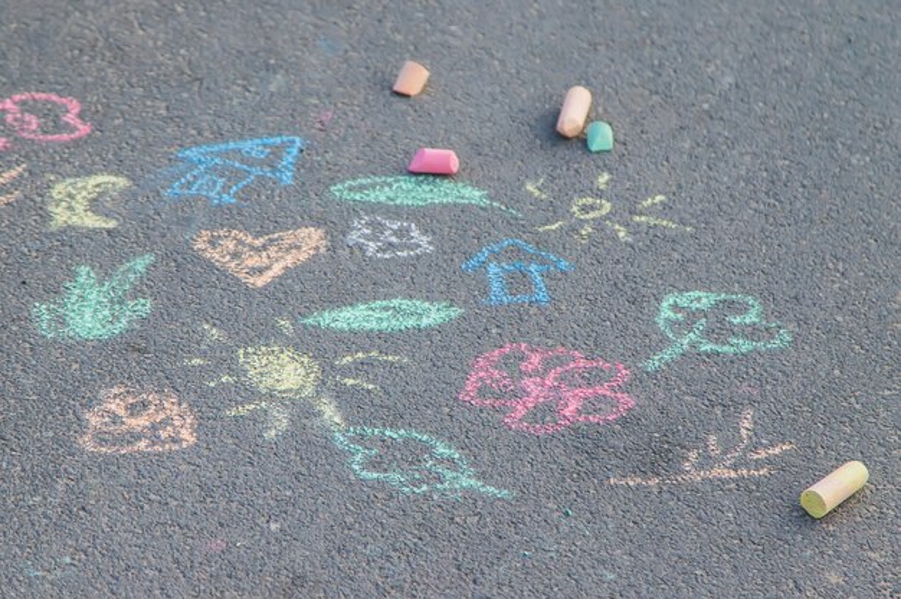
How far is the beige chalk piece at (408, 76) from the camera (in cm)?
466.8
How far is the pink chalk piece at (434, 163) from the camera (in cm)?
433.2
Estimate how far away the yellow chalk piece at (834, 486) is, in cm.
337.3
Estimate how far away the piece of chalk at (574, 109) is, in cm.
454.3
